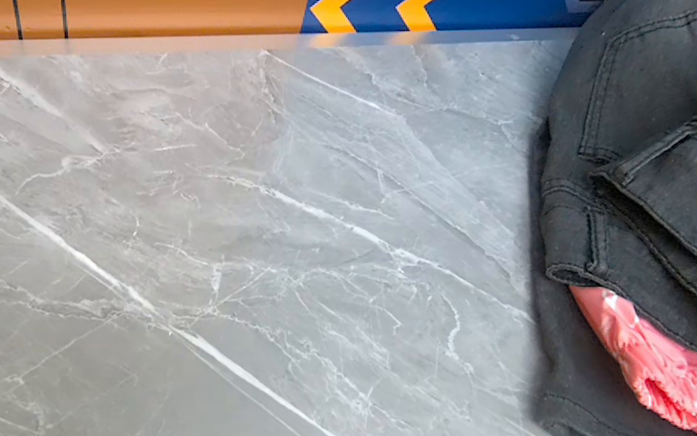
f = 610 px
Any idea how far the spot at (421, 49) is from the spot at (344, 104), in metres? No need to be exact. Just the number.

0.11

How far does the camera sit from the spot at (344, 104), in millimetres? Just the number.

480

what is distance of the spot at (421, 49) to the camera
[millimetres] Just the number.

553

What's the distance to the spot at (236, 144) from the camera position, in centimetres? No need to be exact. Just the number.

42

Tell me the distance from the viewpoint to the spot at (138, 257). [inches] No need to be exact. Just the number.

14

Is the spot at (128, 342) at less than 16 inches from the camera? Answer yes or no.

yes

